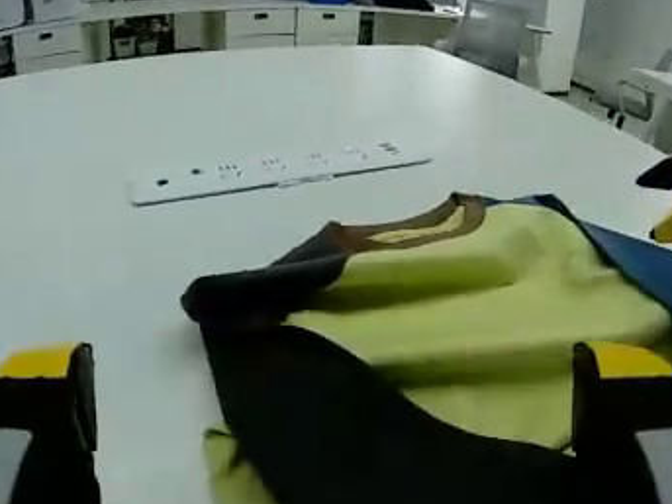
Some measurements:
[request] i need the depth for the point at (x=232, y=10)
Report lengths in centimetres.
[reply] 181.7 cm
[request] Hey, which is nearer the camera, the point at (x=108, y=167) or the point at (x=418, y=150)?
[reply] The point at (x=108, y=167)
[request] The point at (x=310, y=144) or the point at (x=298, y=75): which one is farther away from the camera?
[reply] The point at (x=298, y=75)
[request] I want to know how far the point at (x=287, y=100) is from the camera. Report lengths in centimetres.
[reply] 53.7 cm
